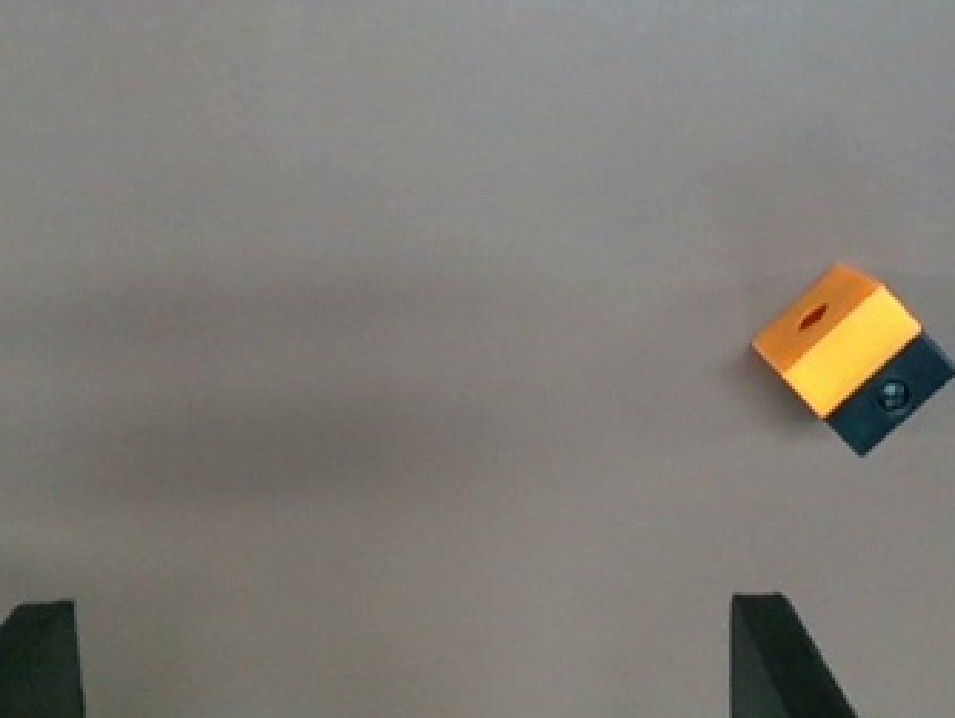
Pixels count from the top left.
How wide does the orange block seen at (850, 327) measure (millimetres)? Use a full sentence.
From the image, the width of the orange block seen at (850, 327) is estimated at 71 mm.

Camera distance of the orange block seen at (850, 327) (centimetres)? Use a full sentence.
Relative to the camera, the orange block seen at (850, 327) sits at a depth of 58.6 cm.

